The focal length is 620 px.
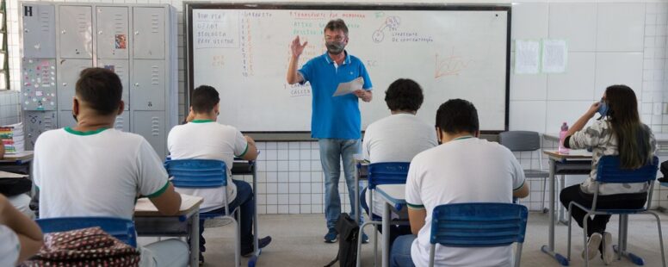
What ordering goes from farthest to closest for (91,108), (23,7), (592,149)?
(23,7), (592,149), (91,108)

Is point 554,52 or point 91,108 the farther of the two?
point 554,52

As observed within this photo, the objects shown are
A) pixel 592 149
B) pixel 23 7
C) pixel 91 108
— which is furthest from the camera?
pixel 23 7

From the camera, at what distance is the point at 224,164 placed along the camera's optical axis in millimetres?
3643

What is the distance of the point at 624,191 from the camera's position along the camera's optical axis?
4.03 meters

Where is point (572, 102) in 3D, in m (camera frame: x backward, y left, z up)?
(-6.07, -2.33, 0.30)

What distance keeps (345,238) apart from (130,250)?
206 centimetres

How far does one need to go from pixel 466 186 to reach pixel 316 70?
260cm

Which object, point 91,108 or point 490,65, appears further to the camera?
point 490,65

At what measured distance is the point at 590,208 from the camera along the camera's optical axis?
13.5 ft

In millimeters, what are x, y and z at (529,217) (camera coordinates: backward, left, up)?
(-5984, -1894, -812)

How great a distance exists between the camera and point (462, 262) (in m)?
2.50

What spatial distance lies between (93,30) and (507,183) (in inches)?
166

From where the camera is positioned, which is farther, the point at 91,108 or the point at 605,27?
the point at 605,27

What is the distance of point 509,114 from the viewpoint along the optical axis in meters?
6.02

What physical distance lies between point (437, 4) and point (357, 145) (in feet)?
5.80

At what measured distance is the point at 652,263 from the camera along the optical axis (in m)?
4.43

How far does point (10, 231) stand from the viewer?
60.9 inches

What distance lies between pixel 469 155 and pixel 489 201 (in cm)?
20

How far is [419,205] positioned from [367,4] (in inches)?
138

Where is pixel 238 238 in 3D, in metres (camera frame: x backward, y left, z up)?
(-3.86, 0.59, -0.65)

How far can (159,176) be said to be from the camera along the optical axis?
2.34 meters

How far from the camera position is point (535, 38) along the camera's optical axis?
19.5 feet
